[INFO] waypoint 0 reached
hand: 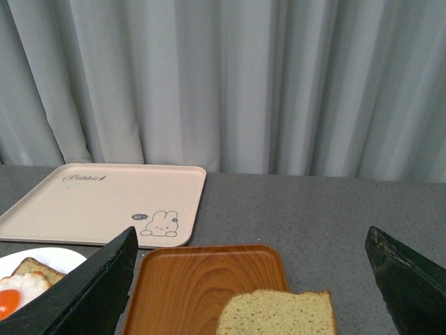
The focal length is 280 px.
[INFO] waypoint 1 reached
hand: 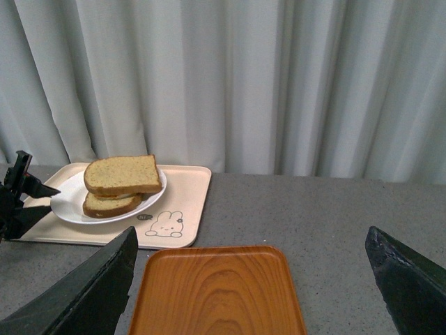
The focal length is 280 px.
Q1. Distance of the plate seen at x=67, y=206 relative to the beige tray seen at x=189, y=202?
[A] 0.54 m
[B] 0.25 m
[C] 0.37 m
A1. [B]

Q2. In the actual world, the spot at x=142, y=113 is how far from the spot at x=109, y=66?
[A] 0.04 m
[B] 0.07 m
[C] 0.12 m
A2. [C]

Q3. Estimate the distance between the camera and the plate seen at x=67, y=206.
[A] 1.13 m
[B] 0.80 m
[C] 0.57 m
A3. [C]

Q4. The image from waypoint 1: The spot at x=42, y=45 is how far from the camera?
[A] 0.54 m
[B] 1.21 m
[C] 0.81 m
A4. [A]

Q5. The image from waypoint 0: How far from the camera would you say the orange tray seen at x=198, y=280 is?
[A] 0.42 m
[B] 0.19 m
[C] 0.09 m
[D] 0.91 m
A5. [A]

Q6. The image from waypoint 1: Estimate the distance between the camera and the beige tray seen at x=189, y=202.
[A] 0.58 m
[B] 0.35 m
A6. [A]

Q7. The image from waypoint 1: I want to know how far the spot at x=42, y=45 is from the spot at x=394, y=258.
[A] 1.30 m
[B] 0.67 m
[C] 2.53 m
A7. [B]

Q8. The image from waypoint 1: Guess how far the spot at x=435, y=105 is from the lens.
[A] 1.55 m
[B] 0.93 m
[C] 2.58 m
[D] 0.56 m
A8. [D]

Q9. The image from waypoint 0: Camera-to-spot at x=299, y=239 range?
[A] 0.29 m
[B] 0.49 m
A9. [B]

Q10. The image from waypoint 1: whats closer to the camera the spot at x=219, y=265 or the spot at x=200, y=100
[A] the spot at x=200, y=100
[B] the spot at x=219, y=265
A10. [B]

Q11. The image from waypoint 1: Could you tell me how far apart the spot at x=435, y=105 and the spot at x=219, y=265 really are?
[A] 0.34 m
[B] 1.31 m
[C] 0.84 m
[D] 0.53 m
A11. [D]

